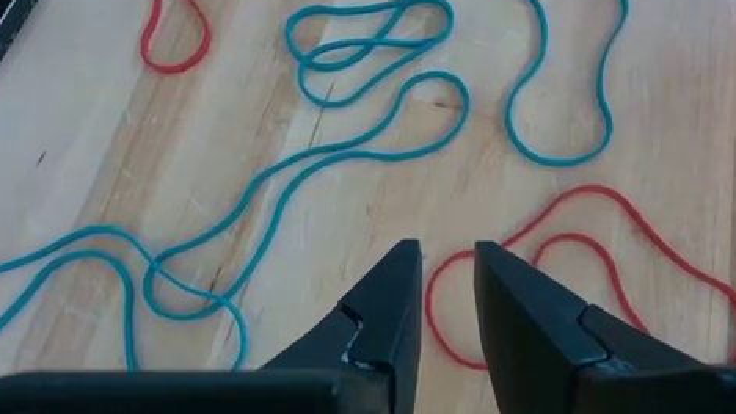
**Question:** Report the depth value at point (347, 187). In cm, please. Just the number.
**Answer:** 20.4

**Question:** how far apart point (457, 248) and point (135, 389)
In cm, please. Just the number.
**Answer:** 16.3

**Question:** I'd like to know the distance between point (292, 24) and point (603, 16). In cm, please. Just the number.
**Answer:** 13.8

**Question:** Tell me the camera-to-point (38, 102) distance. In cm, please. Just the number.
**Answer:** 23.2

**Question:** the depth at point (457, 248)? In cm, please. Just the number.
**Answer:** 19.1

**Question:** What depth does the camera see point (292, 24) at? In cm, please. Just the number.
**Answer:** 23.0

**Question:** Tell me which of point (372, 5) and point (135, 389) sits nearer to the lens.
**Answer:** point (135, 389)

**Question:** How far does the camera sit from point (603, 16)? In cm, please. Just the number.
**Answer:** 21.3

